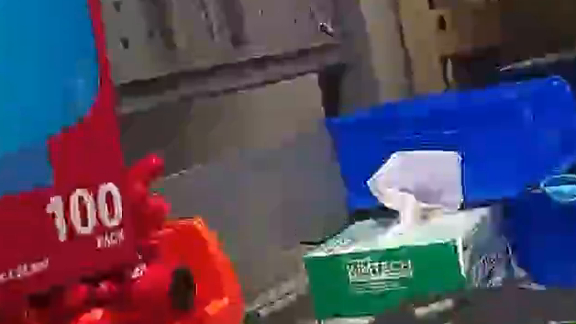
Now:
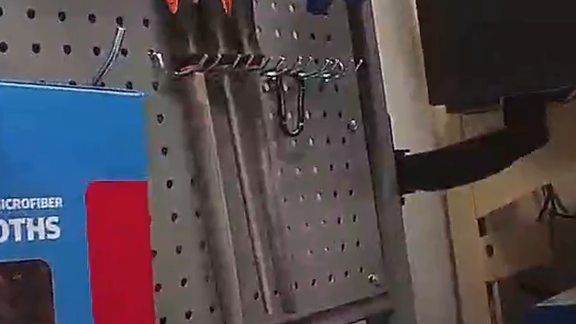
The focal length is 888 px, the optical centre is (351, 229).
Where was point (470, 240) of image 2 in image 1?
[419, 11]
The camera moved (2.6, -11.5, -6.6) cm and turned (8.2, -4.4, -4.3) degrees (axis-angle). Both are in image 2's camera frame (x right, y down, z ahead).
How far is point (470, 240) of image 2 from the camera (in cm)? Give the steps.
Match in image 1: (419, 11)
Lens distortion: small
Corrected for the turn = (419, 11) rotated by (-8.2, 4.4, 4.3) degrees = (497, 149)
Shift in y = 149 - 240 = -91 px
Pixels from centre = 149 - 229 = -80 px
Depth = (focal length × move down - pixels from centre × move ahead) / shift = (888 × (-11.5) - (-80) × (-6.6)) / (-91) = (-10212 - 528) / (-91) = -10740 / (-91) = 118.0 cm
